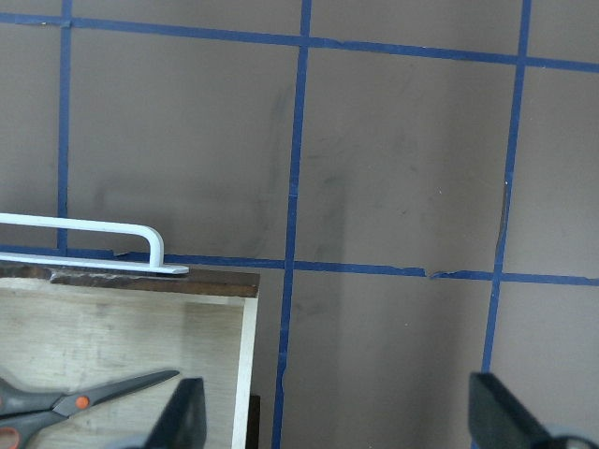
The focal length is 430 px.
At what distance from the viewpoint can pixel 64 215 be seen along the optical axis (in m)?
0.461

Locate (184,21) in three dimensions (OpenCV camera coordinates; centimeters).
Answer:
(-12.4, -20.7, 44.6)

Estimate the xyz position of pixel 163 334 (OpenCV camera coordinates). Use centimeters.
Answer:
(-12.0, 9.5, 36.5)

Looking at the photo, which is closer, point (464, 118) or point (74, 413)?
point (74, 413)

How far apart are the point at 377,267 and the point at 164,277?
0.254m

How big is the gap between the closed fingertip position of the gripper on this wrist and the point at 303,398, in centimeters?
36.9

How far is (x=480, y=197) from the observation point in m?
0.485

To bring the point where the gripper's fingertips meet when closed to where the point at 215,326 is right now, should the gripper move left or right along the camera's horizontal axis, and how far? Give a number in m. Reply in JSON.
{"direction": "left", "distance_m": 0.087}

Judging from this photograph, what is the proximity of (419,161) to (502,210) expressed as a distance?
11.1 cm

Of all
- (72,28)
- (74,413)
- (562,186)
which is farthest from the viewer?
(562,186)

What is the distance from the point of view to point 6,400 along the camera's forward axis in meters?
0.347

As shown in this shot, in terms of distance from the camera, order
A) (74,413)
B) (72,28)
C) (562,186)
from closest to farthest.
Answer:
(74,413)
(72,28)
(562,186)

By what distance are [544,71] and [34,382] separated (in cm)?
58.3

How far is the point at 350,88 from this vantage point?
0.463 m

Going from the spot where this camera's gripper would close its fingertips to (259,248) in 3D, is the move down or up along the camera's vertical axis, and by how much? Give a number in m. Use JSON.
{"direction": "up", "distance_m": 0.031}

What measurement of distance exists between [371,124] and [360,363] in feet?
0.886

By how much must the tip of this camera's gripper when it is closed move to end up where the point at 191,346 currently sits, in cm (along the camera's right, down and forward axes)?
(-10.7, 4.6, 20.8)

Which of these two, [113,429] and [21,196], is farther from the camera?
[21,196]

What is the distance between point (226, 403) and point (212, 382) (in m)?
0.022

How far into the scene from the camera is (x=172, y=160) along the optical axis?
0.461 metres

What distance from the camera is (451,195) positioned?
48.2cm

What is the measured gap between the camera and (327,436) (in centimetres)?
50.6

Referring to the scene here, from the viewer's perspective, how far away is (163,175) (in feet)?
1.517

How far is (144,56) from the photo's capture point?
0.447 meters

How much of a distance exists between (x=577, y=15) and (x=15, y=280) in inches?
23.33

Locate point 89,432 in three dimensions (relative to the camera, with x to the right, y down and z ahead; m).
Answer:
(-0.181, 0.177, 0.361)

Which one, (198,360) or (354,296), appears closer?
(198,360)
